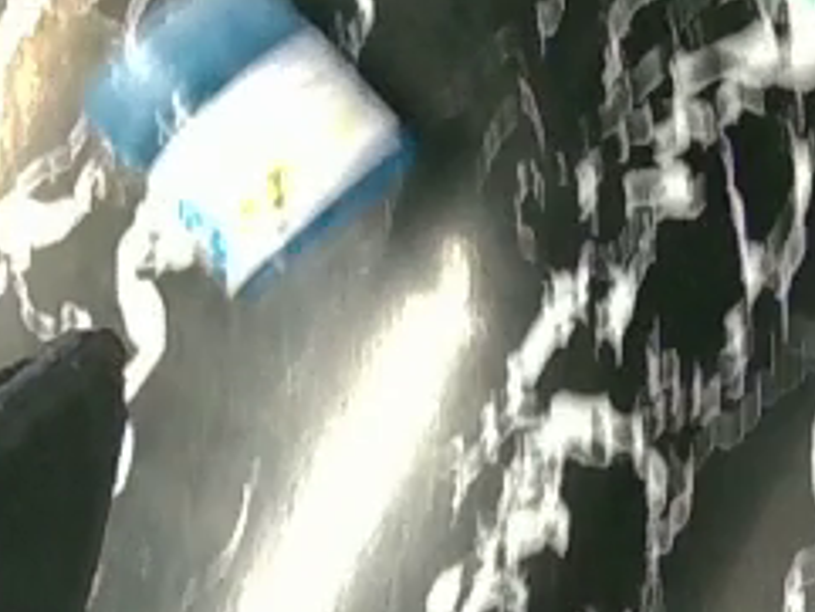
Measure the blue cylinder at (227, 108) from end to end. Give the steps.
True span ≈ 7.1 cm
Edges: (151, 21), (330, 224)
Apparent span = √((330 − 151)² + (224 − 21)²) = 271 px
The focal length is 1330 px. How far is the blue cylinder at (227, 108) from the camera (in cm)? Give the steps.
Distance = focal length × true span / apparent span = 1330 × 7.1 / 271 = 34.8 cm
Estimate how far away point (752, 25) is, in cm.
40.4
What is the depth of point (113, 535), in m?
0.414
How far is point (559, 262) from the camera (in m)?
0.408
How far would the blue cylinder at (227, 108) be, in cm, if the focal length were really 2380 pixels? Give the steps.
Distance = focal length × true span / apparent span = 2380 × 7.1 / 271 = 62.4 cm
